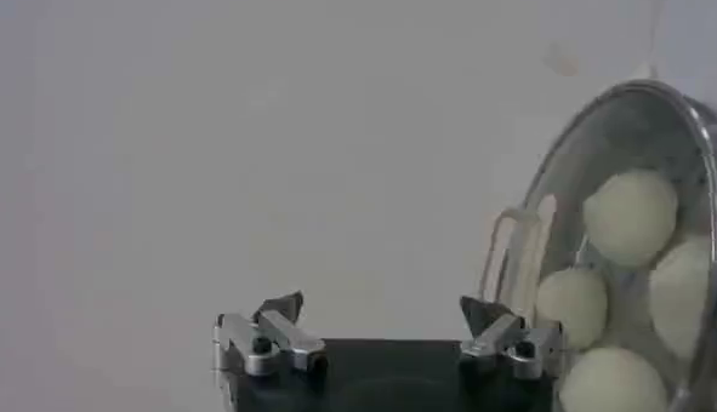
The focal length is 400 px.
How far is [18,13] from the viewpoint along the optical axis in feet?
2.207

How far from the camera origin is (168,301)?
65.6 cm

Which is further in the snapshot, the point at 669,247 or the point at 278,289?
the point at 278,289

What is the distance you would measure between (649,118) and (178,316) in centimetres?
67.2

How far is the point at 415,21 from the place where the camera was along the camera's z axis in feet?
2.182

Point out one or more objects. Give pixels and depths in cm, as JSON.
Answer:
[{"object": "lid", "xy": [609, 161], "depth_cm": 35.0}]

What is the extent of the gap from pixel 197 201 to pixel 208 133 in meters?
0.114

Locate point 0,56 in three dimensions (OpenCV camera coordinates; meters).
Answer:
(-0.593, -0.249, 0.666)

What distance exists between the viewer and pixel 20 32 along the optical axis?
66.8cm

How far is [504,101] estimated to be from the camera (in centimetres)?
64.9

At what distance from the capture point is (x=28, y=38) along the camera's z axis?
0.666m

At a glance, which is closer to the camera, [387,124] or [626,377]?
[626,377]

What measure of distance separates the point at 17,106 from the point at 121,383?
487 mm

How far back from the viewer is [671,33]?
63.6 centimetres

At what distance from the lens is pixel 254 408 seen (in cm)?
10.9

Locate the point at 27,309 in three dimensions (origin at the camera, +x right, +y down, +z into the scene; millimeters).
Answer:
(-550, 172, 668)

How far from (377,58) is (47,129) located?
0.561 m

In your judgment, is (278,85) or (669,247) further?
(278,85)
